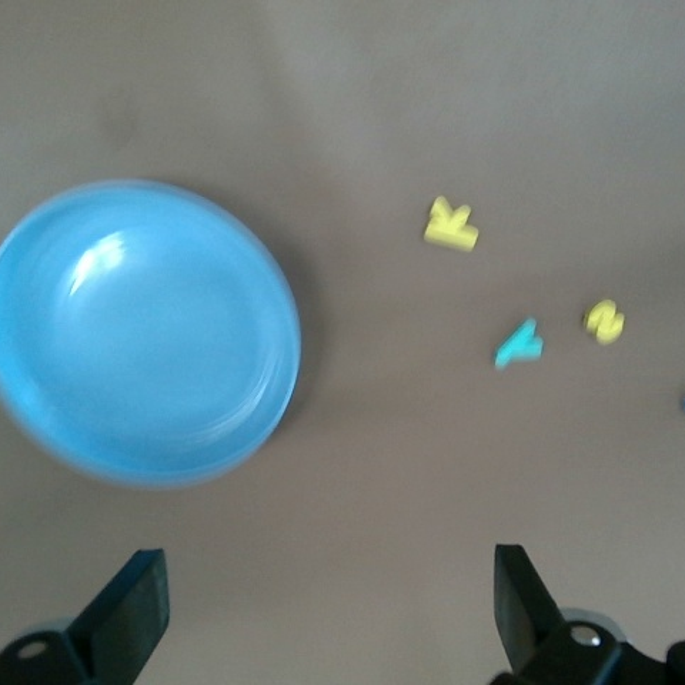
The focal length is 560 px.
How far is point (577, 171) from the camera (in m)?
0.350
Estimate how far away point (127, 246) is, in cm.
34.5
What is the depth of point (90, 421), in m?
0.382
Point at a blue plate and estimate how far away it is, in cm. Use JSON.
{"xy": [140, 331], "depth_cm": 36.6}
